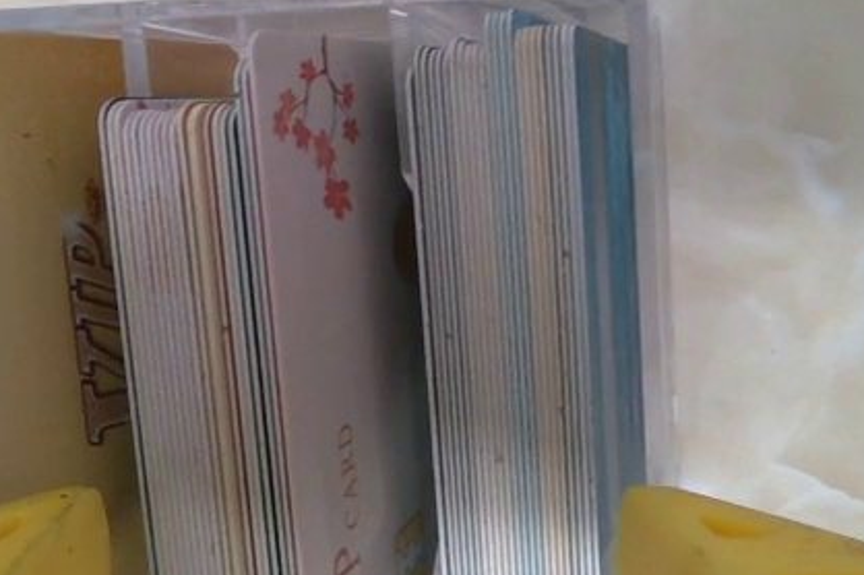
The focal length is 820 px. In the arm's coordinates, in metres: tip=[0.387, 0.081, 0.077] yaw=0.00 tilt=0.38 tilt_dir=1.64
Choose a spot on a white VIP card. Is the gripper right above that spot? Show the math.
White VIP card: at (337, 336)
Where the gripper would land: (363, 517)
Gap right in the picture ≈ -0.003 m
Gap up in the picture ≈ 0.021 m
Picture right, in the arm's axes = (cos(yaw), sin(yaw)) = (cos(0.00), sin(0.00)) = (1.000, 0.000)
Picture up, in the arm's axes = (-sin(yaw), cos(yaw)) = (0.000, 1.000)
Move = gap right × picture right + gap up × picture up = -0.003 × (1.000, 0.000) + 0.021 × (0.000, 1.000) = (-0.003, 0.021) m
Target = tip + move = (0.387, 0.081) + (-0.003, 0.021) = (0.384, 0.102) m
Distance to move = √((-0.003)² + 0.021²) = 0.021 m
Lined up (within 0.02 m)? 0.021 ≥ 0.02, so no
